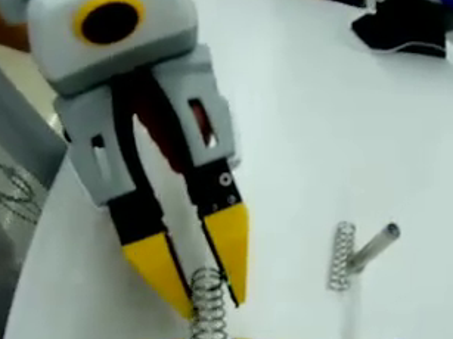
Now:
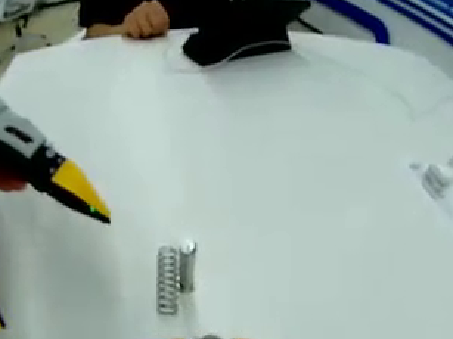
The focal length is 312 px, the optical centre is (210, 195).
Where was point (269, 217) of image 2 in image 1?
[428, 220]
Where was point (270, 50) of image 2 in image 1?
[429, 53]
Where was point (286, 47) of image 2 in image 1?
[442, 55]
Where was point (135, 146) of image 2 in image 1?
[313, 109]
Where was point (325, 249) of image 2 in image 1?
out of view
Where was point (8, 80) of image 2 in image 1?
hidden
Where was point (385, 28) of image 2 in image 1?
out of view
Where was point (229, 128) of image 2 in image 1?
[399, 120]
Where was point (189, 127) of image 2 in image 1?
[364, 107]
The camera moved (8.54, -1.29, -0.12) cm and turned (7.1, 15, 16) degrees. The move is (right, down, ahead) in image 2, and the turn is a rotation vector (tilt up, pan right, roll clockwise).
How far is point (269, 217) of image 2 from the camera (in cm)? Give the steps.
In image 1: (428, 220)
Lens distortion: too large to triangulate
Depth by eye ≈ 28.6 cm
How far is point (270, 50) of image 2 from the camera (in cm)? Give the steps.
In image 1: (429, 53)
Lens distortion: too large to triangulate
Depth by eye ≈ 55.3 cm
